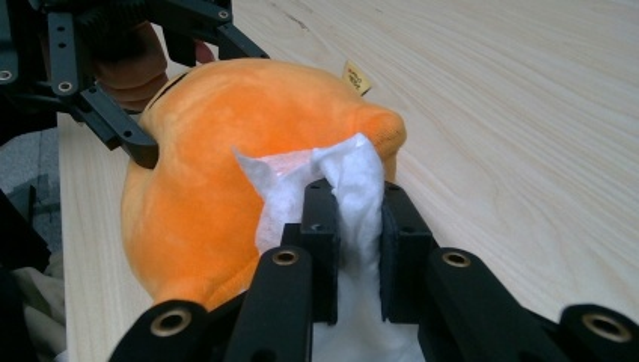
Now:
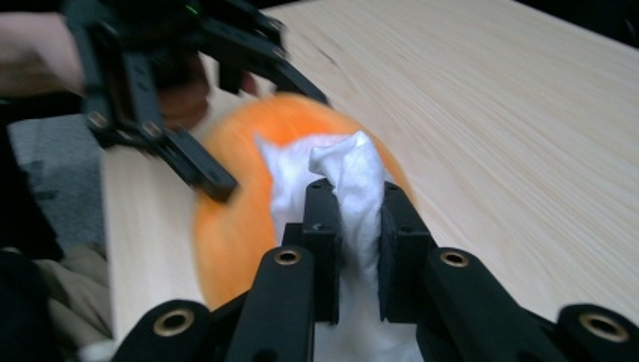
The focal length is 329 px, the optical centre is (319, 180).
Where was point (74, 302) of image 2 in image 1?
[52, 308]
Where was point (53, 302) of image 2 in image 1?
[29, 309]
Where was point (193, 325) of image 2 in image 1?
on the gripper
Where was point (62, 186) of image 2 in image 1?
hidden
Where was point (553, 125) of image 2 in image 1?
[549, 61]
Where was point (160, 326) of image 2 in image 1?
on the gripper
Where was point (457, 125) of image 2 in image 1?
[439, 74]
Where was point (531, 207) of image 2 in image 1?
[527, 151]
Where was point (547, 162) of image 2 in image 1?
[544, 100]
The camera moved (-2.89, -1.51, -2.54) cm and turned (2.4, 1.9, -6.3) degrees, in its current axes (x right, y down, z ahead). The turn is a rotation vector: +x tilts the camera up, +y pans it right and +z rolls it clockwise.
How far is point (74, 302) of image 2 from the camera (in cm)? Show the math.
Same point in image 1: (52, 308)
Lens distortion: small
Corrected for the turn = (52, 308) rotated by (-2.4, -1.9, 6.3) degrees = (15, 296)
Parallax in x = 15 - 74 = -59 px
Pixels from centre = 15 - 319 = -304 px
Depth = (focal length * move right - pixels from centre * move ahead) / parallax = (329 * (-2.89) - (-304) * (-2.54)) / (-59) = (-950.81 - 772.16) / (-59) = -1722.97 / (-59) = 29.2 cm
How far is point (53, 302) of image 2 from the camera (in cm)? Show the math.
Same point in image 1: (29, 309)
Lens distortion: small
Corrected for the turn = (29, 309) rotated by (-2.4, -1.9, 6.3) degrees = (-10, 294)
Parallax in x = -10 - 53 = -63 px
Pixels from centre = -10 - 319 = -329 px
Depth = (focal length * move right - pixels from centre * move ahead) / parallax = (329 * (-2.89) - (-329) * (-2.54)) / (-63) = (-950.81 - 835.66) / (-63) = -1786.47 / (-63) = 28.4 cm
